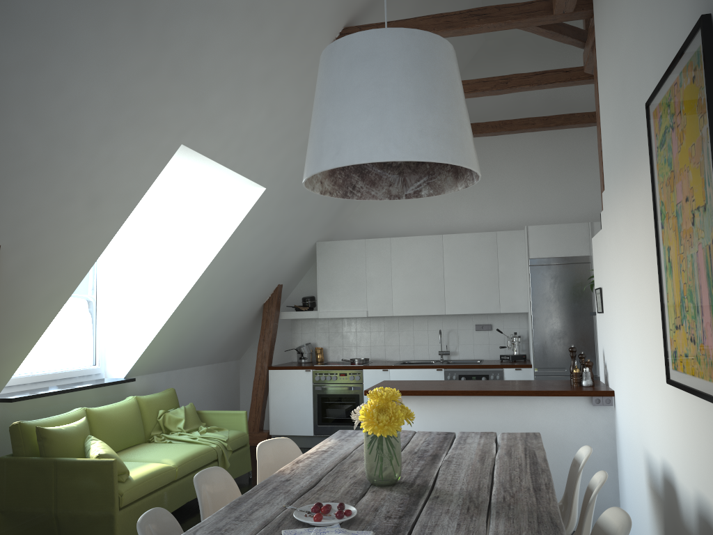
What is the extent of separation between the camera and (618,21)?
10.9ft

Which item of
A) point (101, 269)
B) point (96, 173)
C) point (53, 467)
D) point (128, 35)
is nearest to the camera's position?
point (128, 35)

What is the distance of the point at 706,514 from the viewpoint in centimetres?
217

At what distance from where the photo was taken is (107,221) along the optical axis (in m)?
3.91

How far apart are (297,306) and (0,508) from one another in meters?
4.12

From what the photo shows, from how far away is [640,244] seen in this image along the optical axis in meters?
3.02

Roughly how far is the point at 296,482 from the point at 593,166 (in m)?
5.88

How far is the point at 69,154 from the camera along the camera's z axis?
3285 millimetres

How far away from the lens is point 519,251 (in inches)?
267

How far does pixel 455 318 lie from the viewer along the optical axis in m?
7.35

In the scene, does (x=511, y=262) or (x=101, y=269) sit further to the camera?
(x=511, y=262)

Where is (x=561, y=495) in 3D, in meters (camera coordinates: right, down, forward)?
(1.36, 1.52, 4.10)

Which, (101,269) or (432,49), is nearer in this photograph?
(432,49)

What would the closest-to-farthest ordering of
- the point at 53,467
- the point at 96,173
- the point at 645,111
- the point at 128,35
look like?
the point at 645,111 → the point at 128,35 → the point at 96,173 → the point at 53,467

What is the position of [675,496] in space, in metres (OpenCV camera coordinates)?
(1.33, 0.96, 2.58)

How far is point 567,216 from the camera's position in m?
7.13

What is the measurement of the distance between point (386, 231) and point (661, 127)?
529cm

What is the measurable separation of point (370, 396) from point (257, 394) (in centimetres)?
505

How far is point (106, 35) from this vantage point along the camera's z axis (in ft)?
9.75

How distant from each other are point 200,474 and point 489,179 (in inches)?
222

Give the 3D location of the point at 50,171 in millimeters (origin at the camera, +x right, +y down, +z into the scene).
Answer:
(-1610, -507, 3248)

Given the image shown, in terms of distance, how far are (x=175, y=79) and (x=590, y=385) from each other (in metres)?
3.35

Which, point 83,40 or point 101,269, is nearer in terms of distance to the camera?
point 83,40
